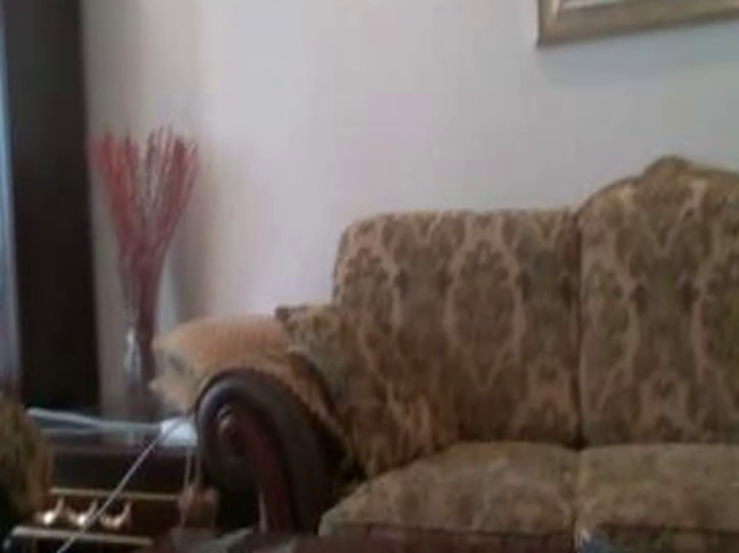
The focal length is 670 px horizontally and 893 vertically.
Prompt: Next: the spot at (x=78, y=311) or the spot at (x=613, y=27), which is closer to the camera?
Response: the spot at (x=613, y=27)

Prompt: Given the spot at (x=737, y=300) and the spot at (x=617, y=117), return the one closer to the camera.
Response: the spot at (x=737, y=300)

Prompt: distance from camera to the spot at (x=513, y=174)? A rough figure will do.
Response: approx. 225 cm

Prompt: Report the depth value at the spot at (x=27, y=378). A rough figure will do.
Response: approx. 242 cm

